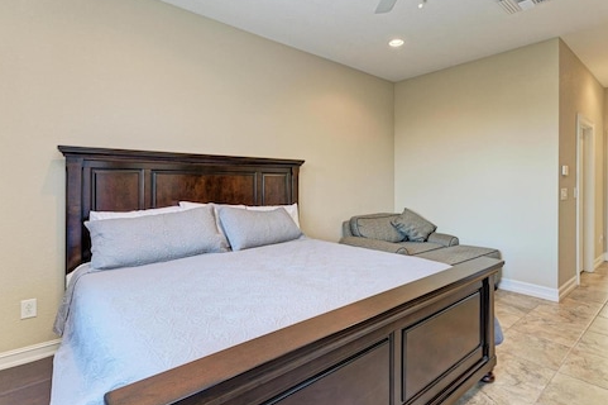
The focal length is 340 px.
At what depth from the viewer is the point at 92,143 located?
2724 mm

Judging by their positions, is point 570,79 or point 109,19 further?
point 570,79

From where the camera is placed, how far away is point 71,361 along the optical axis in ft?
5.51

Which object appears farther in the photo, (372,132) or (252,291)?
(372,132)

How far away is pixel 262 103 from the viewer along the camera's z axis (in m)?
3.65

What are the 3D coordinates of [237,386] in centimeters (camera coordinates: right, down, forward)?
(-18, 51, 102)

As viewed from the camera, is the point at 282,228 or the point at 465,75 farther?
the point at 465,75

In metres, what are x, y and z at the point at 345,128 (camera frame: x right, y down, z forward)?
(0.57, -0.99, 4.49)

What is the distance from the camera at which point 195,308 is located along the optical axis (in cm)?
156

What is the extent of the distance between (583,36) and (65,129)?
4.81 m

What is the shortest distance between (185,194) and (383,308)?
220cm

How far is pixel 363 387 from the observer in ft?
4.70

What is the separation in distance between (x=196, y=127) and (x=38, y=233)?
54.8 inches

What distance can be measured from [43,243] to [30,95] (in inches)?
40.2

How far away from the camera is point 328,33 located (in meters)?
3.43

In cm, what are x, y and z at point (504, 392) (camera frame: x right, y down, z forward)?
(124, 116, 206)

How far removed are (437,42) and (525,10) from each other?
0.90m

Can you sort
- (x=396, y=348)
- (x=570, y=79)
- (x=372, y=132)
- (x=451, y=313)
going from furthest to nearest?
(x=372, y=132), (x=570, y=79), (x=451, y=313), (x=396, y=348)

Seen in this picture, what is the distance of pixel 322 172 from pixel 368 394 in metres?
3.04

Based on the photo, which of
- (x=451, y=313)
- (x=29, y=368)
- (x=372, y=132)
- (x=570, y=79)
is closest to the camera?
(x=451, y=313)

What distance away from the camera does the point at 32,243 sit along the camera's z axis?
2.56m

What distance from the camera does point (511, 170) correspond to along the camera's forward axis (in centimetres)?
378

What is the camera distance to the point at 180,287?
185 centimetres
